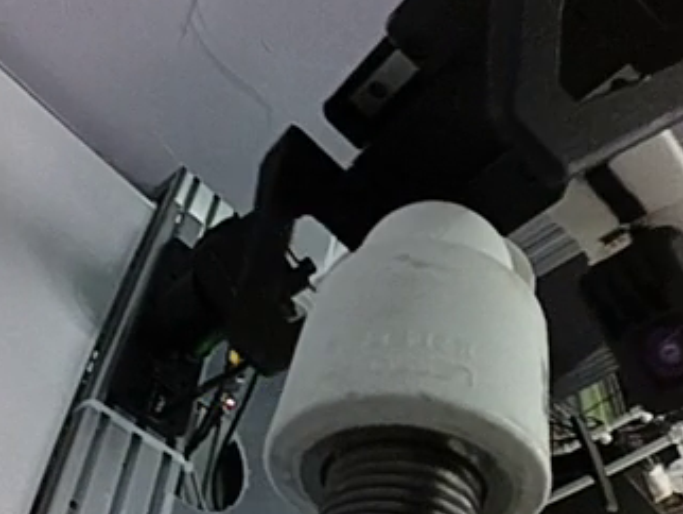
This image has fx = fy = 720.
(1) Which is further off, pixel column 421, row 183 or pixel column 160, row 432?
[a] pixel column 160, row 432
[b] pixel column 421, row 183
Solution: [a] pixel column 160, row 432
(2) whats closer to the camera pixel column 658, row 90 or pixel column 204, row 493
[a] pixel column 204, row 493
[b] pixel column 658, row 90
Solution: [b] pixel column 658, row 90
(3) What's the depth of pixel column 54, row 289 in this frame?
[a] 541 mm
[b] 356 mm
Solution: [a] 541 mm
